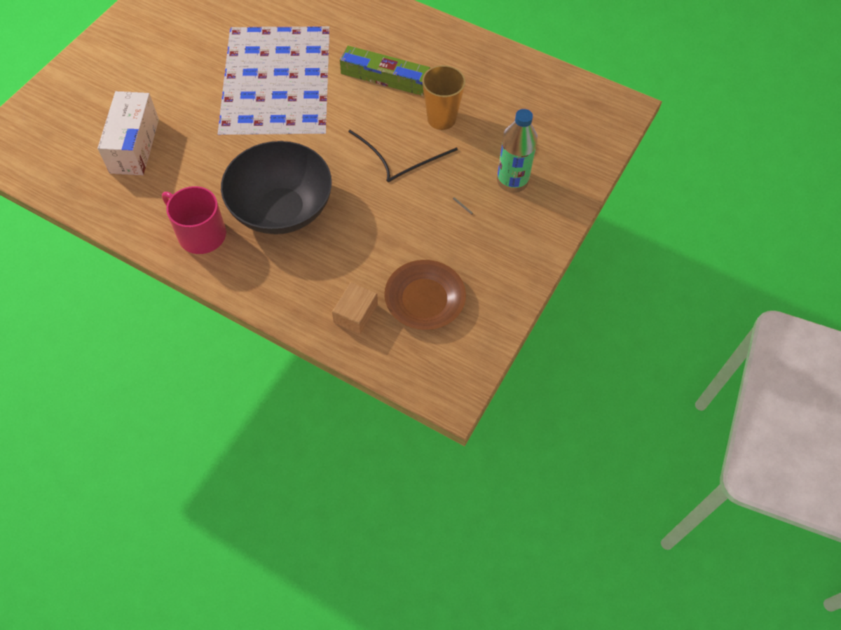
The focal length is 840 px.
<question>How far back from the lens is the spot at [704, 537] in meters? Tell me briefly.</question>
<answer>Maybe 2.0 m.</answer>
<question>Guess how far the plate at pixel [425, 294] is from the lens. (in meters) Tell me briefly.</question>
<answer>Close to 1.5 m.</answer>
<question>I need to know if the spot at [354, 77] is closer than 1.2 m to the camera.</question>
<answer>No.</answer>
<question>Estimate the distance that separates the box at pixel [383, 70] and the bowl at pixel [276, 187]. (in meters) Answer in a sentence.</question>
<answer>It comes to 0.3 m.</answer>
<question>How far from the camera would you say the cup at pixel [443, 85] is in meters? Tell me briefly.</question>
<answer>About 1.6 m.</answer>
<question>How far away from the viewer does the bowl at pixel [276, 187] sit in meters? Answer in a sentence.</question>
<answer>Its depth is about 1.6 m.</answer>
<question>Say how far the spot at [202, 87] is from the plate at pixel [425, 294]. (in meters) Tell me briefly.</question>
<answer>Looks like 0.7 m.</answer>
